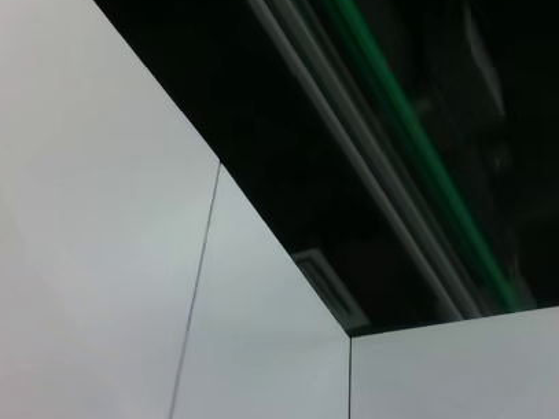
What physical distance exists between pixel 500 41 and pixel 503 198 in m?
0.74

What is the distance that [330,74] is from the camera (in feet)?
7.96

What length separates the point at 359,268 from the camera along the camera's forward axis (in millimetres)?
3239

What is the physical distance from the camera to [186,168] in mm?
973

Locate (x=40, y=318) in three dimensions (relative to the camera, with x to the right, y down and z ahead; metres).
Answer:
(-0.194, 0.088, 0.682)

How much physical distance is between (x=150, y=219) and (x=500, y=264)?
2.40 metres

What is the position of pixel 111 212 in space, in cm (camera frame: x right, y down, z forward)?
(-16.3, 0.3, 81.6)

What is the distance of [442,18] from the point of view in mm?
2764

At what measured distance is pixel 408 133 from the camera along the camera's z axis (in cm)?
262.5

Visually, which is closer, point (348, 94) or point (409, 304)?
point (348, 94)

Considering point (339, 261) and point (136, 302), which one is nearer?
point (136, 302)

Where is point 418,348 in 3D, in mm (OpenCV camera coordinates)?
(204, 204, 1224)

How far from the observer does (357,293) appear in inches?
132.62

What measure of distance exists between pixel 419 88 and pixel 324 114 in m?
0.41

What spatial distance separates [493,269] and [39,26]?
2.41 meters

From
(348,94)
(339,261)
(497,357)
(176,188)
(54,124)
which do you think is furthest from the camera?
(339,261)

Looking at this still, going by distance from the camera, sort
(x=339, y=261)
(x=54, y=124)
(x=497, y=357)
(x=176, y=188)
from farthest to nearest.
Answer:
(x=339, y=261) > (x=497, y=357) > (x=176, y=188) > (x=54, y=124)

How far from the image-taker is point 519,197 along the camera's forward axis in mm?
3313

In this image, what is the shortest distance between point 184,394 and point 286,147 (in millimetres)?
2062

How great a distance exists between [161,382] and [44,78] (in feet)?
1.00

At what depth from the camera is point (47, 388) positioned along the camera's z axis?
663 millimetres

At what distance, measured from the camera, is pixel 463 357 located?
118.2 centimetres

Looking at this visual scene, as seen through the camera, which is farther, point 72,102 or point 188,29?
point 188,29
